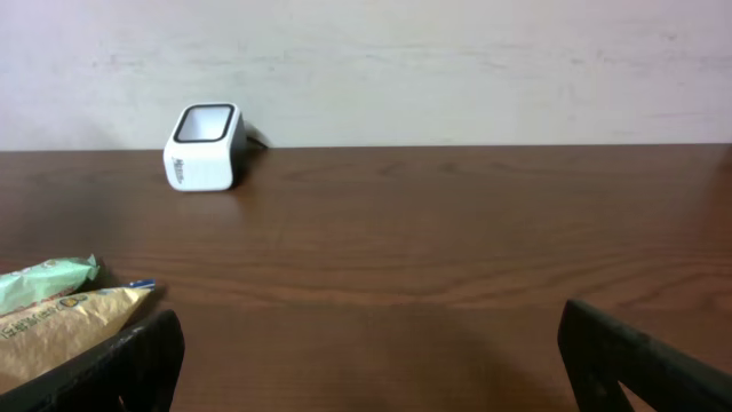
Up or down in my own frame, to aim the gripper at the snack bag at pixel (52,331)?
down
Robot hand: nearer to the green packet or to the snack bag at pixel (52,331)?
the snack bag
